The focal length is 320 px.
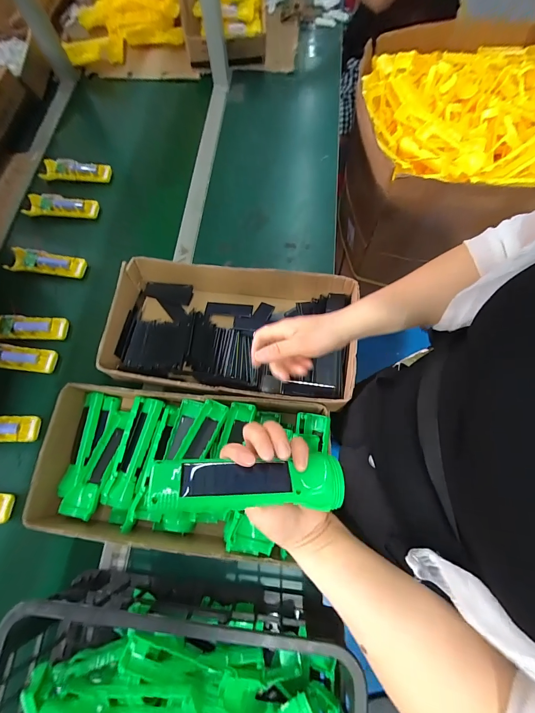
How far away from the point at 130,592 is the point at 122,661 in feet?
0.360

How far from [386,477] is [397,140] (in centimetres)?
75.8

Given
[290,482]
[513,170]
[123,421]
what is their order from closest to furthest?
1. [290,482]
2. [123,421]
3. [513,170]

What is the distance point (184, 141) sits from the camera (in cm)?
112.5

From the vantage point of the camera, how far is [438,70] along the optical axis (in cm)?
76.3

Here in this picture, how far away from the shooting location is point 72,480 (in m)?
0.476

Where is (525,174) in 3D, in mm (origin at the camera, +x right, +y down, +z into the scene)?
(543, -382, 668)

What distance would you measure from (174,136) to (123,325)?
0.885m

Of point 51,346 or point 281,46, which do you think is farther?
point 281,46

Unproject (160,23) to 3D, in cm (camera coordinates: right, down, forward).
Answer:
(-34.5, -106.9, 101.8)

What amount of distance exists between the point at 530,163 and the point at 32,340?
1089 mm

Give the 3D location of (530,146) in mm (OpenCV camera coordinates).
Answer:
(551, -442, 666)

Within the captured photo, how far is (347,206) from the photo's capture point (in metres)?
1.006

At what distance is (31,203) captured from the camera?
72.9cm

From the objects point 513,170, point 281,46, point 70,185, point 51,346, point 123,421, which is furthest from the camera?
point 281,46

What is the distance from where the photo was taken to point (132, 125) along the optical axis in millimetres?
1048

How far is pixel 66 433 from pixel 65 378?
0.148 m

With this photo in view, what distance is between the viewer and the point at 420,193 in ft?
2.210

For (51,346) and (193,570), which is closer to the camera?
(193,570)

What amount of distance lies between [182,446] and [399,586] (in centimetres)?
32.4

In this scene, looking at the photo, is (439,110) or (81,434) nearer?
(81,434)

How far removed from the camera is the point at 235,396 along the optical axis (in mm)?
499

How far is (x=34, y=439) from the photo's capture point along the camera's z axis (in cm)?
55.2
